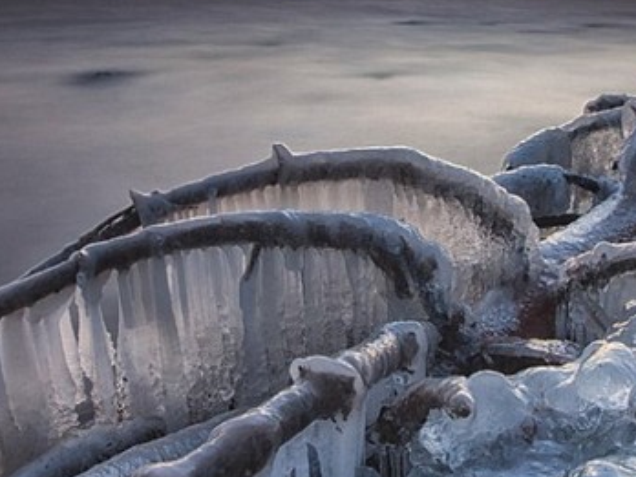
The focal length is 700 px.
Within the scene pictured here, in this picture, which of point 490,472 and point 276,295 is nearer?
point 490,472

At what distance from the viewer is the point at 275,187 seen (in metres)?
3.43

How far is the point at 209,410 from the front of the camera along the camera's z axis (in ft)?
9.42

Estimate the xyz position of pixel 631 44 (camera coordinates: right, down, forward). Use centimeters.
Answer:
(1609, -992, 3404)

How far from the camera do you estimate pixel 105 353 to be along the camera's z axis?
2718 mm

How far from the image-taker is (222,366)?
288 cm

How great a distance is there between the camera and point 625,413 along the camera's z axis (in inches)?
87.5

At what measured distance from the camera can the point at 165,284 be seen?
2743mm

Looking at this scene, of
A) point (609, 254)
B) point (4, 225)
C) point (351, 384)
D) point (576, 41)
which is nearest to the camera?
point (351, 384)

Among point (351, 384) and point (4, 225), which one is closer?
point (351, 384)

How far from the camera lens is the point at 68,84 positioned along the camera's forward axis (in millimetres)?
19889

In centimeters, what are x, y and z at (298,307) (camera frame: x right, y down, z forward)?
(-7, 28, 289)

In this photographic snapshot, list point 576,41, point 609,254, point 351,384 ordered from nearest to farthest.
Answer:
point 351,384 < point 609,254 < point 576,41

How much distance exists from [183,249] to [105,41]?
30048 mm

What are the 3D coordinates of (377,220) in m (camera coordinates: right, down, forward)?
(0.25, -0.08, 2.88)

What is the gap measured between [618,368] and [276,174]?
5.93 ft

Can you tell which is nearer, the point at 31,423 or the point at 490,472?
the point at 490,472

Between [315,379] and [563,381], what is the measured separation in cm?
98

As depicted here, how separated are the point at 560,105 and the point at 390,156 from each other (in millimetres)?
17312

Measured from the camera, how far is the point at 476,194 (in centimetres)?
329

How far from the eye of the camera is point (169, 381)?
2828mm

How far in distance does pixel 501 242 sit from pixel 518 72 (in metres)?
24.5

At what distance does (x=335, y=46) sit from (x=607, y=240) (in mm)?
30696
